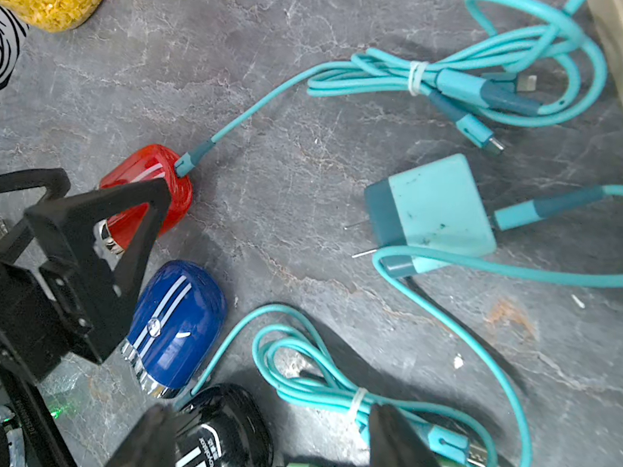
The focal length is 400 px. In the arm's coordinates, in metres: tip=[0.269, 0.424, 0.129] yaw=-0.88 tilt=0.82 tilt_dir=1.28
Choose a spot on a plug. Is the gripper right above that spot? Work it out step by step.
Plug: at (424, 205)
Going straight down, the gripper lands at: (397, 350)
Error right in the image ≈ 0.021 m
Error up in the image ≈ 0.060 m
Image right, in the arm's axes = (cos(yaw), sin(yaw)) = (cos(-0.88), sin(-0.88)) = (0.637, -0.771)
Image up, in the arm's axes = (-sin(yaw), cos(yaw)) = (0.771, 0.637)
Move = error right × image right + error up × image up = 0.021 × (0.637, -0.771) + 0.060 × (0.771, 0.637) = (0.060, 0.022) m
Target = tip + move = (0.269, 0.424) + (0.060, 0.022) = (0.329, 0.446) m
Distance to move = √(0.060² + 0.022²) = 0.064 m
Lined up (within 0.02 m)? 0.064 ≥ 0.02, so no
